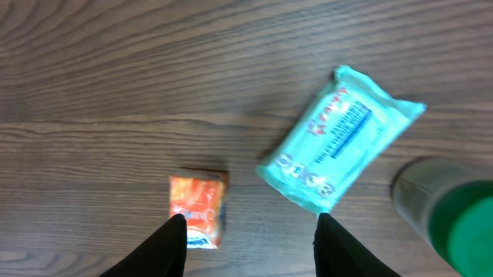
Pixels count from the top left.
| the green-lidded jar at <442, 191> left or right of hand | Right. |
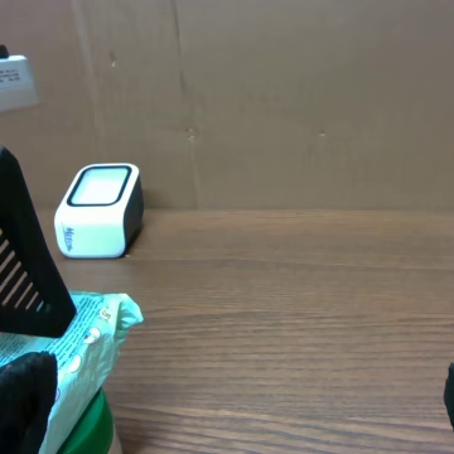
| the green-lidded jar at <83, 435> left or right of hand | Left. |
